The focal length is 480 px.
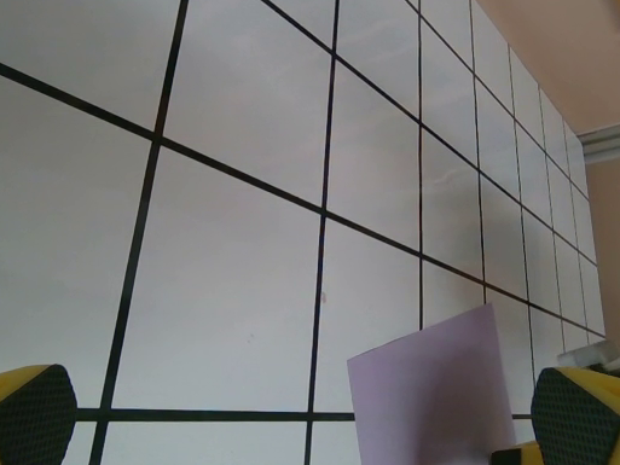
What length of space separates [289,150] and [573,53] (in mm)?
540

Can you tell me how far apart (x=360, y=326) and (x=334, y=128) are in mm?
111

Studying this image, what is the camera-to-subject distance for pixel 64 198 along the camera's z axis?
0.15m

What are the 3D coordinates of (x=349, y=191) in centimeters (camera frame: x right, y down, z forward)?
(2.3, -2.4, 27.3)

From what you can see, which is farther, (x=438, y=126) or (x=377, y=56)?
(x=438, y=126)

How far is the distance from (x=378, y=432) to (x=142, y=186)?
0.18m

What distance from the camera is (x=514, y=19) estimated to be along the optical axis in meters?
0.55

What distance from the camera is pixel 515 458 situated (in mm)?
337

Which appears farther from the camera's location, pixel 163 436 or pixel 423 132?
pixel 423 132

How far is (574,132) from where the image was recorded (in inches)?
31.16

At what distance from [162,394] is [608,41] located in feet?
2.17

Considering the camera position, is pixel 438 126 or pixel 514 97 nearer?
pixel 438 126

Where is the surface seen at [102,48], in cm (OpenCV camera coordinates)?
(-7.7, -6.8, 17.1)

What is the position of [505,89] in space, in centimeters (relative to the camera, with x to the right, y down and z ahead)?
(21.1, -15.4, 51.4)

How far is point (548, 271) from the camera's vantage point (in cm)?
52.3

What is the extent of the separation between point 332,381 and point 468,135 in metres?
0.27

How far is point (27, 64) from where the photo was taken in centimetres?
15.0

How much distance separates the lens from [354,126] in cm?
28.6

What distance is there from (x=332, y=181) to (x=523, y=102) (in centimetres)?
39.8

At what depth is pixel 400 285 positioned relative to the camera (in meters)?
0.30

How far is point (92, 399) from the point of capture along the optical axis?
0.15m

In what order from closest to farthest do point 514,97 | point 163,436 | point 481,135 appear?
1. point 163,436
2. point 481,135
3. point 514,97

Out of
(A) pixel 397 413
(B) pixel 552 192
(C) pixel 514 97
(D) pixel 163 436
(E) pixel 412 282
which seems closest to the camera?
(D) pixel 163 436
